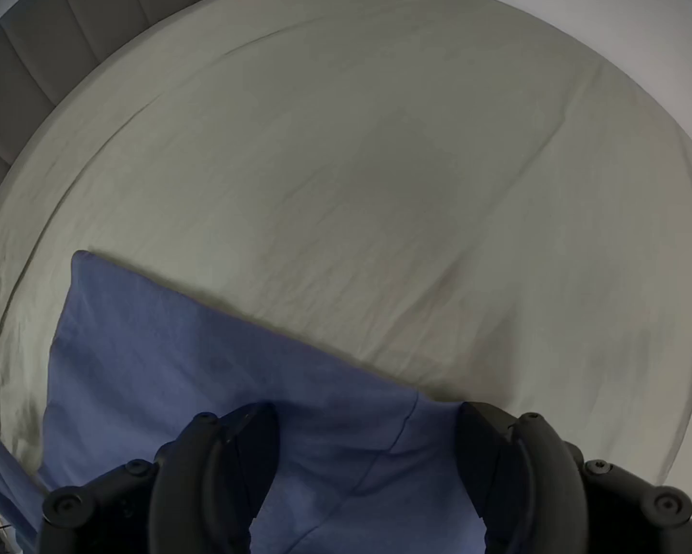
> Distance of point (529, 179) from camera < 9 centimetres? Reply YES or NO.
NO
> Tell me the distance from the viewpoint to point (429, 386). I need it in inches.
4.3 inches, roughly.
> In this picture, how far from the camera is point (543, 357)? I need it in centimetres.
The camera is 10.7 centimetres from point (543, 357).
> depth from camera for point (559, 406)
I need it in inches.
3.8 inches from the camera.
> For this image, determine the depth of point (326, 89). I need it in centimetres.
About 17.6 centimetres from the camera.
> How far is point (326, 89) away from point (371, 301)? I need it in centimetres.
Just about 16.4 centimetres.
